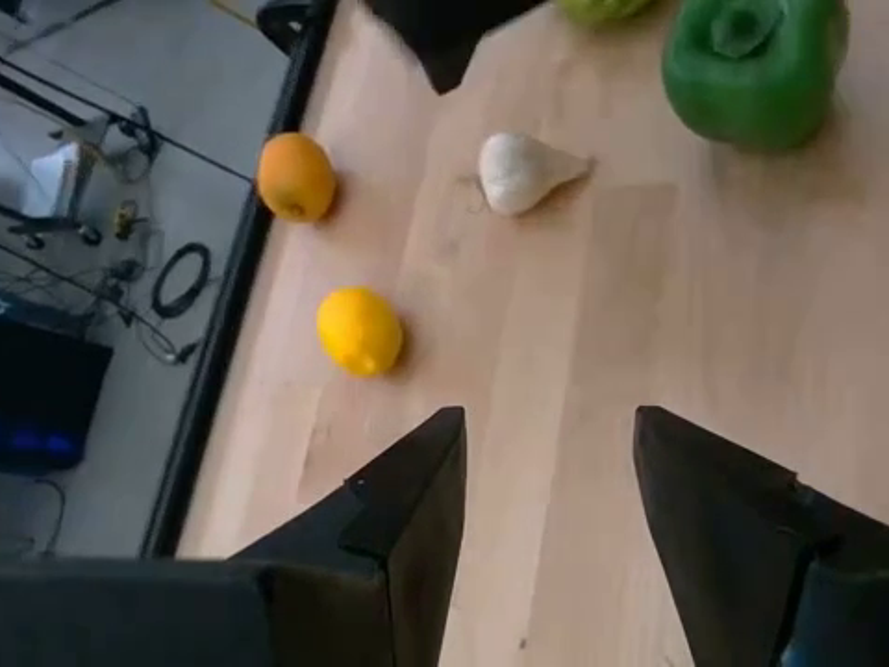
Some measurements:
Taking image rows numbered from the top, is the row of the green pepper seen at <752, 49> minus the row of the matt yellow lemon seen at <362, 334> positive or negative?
negative

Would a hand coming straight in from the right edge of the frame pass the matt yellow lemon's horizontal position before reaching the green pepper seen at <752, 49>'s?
no

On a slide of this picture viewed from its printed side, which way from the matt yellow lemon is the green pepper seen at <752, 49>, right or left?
right

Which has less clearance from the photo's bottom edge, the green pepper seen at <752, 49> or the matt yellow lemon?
the matt yellow lemon

